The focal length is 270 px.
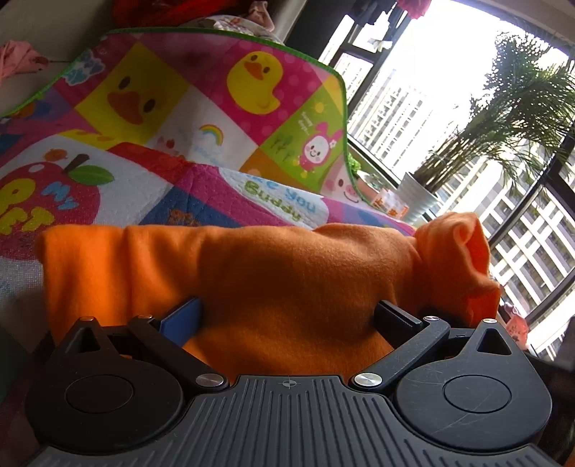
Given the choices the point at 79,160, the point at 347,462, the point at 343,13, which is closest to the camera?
the point at 347,462

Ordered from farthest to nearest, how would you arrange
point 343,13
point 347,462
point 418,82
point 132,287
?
1. point 418,82
2. point 343,13
3. point 132,287
4. point 347,462

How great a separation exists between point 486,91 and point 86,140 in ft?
7.27

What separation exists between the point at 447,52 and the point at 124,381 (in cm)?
283.8

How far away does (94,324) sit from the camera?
0.264 feet

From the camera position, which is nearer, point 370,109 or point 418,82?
point 418,82

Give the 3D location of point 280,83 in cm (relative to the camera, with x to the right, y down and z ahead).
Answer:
(-1.4, -30.0, 46.0)

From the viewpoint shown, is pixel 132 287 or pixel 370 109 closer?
pixel 132 287

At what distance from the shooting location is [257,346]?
123mm

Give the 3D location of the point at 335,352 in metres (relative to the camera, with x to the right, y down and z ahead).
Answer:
(0.024, 0.058, 0.126)

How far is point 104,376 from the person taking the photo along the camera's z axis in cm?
5.4

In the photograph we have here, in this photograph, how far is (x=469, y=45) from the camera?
149.6cm

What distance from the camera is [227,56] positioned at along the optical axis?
402 millimetres

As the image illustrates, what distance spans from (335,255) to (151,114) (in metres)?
0.48

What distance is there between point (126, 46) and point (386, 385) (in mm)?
650

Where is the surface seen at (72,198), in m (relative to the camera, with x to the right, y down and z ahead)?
(-0.179, -0.033, 0.169)

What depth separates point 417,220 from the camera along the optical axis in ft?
5.93

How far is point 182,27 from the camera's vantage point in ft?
1.23

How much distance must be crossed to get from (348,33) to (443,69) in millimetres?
1380

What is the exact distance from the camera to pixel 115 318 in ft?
0.35

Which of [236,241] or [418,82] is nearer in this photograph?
[236,241]

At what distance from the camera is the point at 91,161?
0.676ft

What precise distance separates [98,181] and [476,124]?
6.525 ft
